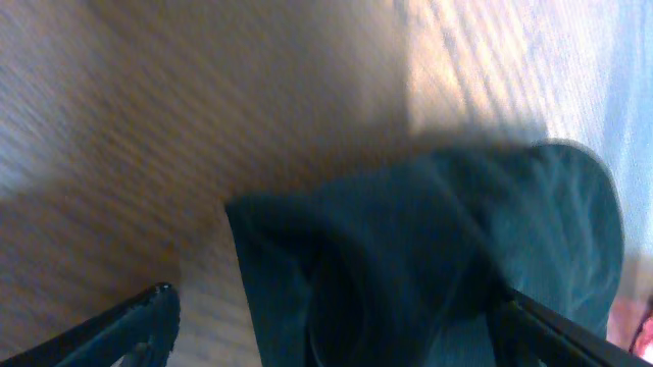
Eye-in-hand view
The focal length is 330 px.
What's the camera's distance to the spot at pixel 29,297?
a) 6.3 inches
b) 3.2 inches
b)
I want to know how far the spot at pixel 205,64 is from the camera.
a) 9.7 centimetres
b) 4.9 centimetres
a)
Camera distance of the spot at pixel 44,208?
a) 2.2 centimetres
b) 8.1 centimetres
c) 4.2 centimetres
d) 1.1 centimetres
b)
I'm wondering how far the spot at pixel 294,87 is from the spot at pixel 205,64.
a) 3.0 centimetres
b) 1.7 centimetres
a)
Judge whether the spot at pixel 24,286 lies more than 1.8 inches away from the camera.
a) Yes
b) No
a)
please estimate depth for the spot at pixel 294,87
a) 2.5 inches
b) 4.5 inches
b)
